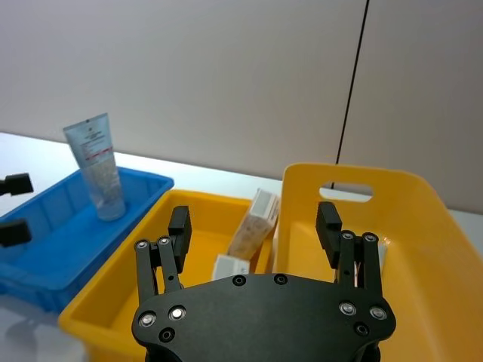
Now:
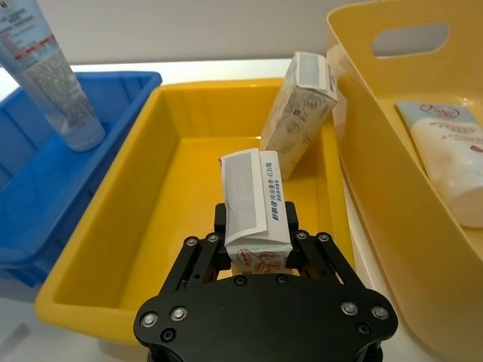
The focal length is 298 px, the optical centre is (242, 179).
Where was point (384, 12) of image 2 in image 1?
[322, 172]
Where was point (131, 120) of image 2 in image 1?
[145, 210]
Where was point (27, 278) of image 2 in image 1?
[49, 304]
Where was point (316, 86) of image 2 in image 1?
[261, 215]
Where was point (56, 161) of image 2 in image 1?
[86, 224]
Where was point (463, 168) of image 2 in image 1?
hidden
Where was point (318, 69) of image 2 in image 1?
[267, 204]
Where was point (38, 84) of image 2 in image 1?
[93, 176]
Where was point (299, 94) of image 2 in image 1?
[250, 218]
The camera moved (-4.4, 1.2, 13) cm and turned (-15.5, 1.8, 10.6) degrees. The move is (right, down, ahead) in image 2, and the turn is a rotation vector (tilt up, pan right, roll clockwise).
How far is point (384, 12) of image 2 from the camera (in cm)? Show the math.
In image 1: (322, 172)
Lens distortion: small
With the camera's turn undone = (322, 172) rotated by (15.5, -1.8, -10.6) degrees = (305, 75)
Shift in x = 305 - 384 = -79 px
Pixels from centre = 305 - 242 = 63 px
Depth = (focal length × move right - pixels from centre × move ahead) / shift = (298 × (-4.4) - 63 × 13) / (-79) = (-1311.2 - 819) / (-79) = -2130.2 / (-79) = 27.0 cm
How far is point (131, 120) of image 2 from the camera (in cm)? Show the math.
In image 1: (145, 210)
Lens distortion: small
With the camera's turn undone = (145, 210) rotated by (15.5, -1.8, -10.6) degrees = (134, 148)
Shift in y = 148 - 120 = 28 px
Pixels from centre = 148 - 179 = -31 px
Depth = (focal length × move down - pixels from centre × move ahead) / shift = (298 × 1.2 - (-31) × 13) / 28 = (357.6 - (-403)) / 28 = 760.6 / 28 = 27.2 cm
